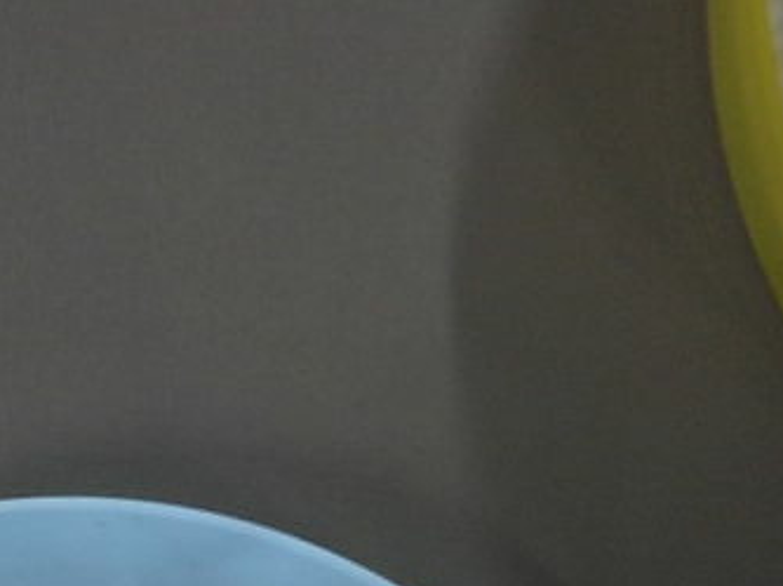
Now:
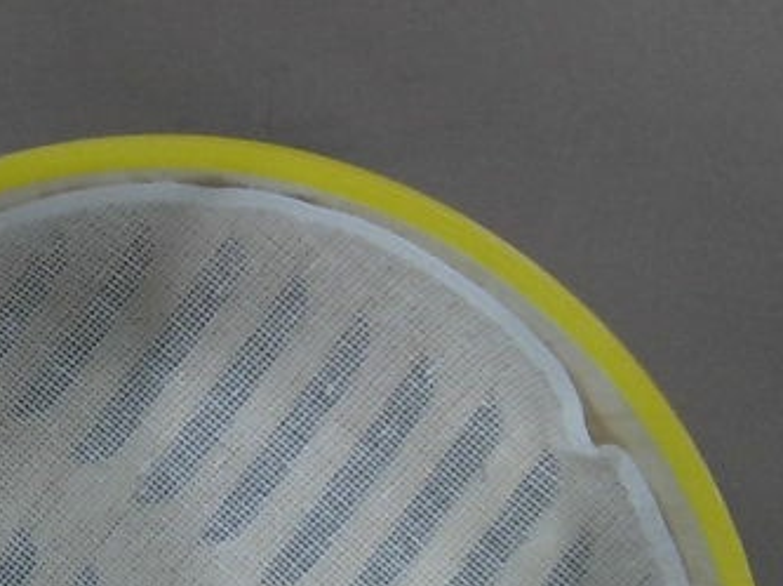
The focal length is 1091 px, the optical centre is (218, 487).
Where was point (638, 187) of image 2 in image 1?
out of view
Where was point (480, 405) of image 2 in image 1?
out of view
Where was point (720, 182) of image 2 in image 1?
out of view
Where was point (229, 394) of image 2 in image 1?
out of view
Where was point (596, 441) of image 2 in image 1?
out of view
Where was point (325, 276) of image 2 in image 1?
out of view
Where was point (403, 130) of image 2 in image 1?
out of view
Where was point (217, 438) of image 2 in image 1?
out of view
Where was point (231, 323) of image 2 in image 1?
out of view
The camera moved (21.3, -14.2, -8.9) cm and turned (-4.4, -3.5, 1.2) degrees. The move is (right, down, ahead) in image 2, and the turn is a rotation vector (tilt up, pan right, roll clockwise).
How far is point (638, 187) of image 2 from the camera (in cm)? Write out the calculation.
Same point in image 1: out of view, so can't triangulate
Depth ~ 24.7 cm
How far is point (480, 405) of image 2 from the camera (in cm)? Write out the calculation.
Same point in image 1: out of view, so can't triangulate
Depth ~ 22.3 cm
